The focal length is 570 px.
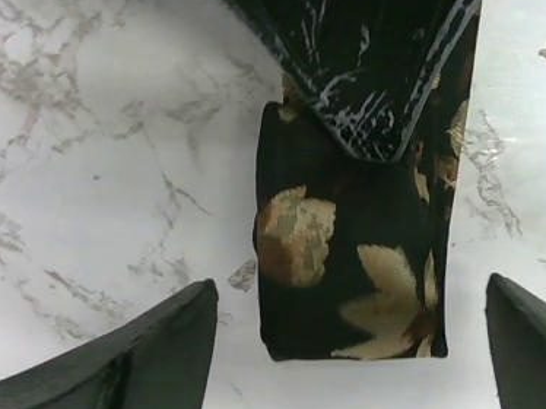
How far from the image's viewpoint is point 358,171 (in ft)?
0.421

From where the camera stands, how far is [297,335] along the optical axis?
0.126 metres

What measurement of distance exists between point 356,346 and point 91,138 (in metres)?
0.090

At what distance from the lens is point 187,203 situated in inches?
6.47

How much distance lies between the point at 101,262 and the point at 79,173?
2.7 centimetres

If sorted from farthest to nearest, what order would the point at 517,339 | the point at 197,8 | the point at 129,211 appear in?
1. the point at 129,211
2. the point at 197,8
3. the point at 517,339

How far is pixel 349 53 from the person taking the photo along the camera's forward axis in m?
0.111

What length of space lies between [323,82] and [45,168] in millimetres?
89

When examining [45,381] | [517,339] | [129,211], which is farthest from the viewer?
[129,211]

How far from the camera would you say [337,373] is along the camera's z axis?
0.176 metres

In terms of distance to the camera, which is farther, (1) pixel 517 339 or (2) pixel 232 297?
(2) pixel 232 297

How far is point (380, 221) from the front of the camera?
0.123m

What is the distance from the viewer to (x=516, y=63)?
0.140 m

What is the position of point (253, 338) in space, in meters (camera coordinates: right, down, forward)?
(-0.006, 0.041, 0.176)

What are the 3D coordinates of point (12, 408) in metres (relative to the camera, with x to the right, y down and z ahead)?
(-0.031, 0.025, 0.074)

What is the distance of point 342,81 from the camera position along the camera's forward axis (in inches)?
4.56

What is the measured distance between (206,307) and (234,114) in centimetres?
5.0

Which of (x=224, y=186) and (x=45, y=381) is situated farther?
(x=224, y=186)

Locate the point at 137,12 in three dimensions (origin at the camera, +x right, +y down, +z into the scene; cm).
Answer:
(-3.3, -4.8, 15.0)

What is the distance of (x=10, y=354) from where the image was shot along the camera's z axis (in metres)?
0.189

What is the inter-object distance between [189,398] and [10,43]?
3.95 inches

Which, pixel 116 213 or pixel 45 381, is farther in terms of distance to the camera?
pixel 116 213

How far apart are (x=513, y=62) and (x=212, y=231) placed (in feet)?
0.305
